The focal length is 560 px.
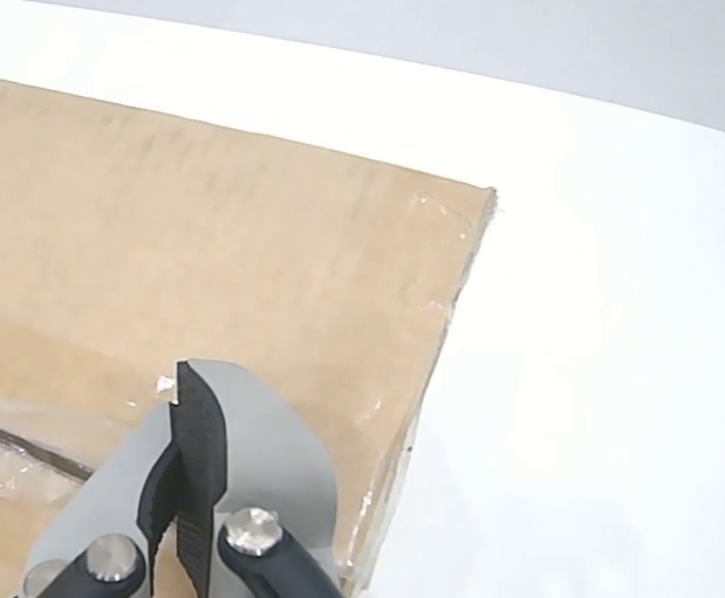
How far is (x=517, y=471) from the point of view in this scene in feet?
1.02

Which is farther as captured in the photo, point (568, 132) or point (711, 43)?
point (711, 43)

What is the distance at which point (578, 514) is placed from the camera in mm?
307

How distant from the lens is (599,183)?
1.217 ft

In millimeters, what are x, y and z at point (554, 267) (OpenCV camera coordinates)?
(103, -15, 352)

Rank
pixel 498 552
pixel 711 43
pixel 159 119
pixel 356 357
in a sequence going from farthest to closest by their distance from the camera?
pixel 711 43 > pixel 498 552 > pixel 159 119 > pixel 356 357

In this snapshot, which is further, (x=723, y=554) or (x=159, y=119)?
(x=723, y=554)

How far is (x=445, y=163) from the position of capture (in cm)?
37.4

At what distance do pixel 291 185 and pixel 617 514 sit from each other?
242mm

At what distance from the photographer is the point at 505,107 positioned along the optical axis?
38.7cm

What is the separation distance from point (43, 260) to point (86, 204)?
0.02 meters

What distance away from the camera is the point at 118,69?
405 mm

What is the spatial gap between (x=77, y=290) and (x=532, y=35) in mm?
1219

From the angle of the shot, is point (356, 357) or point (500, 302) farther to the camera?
point (500, 302)

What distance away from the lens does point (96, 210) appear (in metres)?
0.17

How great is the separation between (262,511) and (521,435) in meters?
0.26

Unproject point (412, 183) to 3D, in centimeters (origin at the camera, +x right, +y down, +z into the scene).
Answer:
(1.4, -3.3, 18.3)

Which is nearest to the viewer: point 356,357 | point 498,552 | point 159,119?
point 356,357

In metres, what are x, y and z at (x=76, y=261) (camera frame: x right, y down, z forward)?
(-0.086, -0.012, 0.160)

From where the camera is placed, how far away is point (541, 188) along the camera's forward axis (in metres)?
0.37

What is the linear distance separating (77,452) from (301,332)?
0.07 metres

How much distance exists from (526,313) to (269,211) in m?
0.21

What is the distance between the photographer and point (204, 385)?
102 mm
